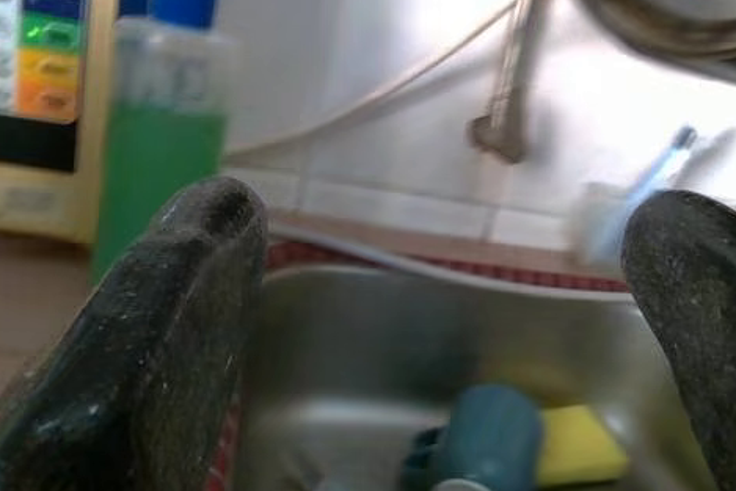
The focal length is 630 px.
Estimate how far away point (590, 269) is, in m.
0.598
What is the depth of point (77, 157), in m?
0.370
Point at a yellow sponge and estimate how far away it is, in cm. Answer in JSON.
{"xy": [582, 454], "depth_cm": 54.4}
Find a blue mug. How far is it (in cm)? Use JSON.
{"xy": [474, 465], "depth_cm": 44.9}
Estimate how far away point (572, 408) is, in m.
0.588
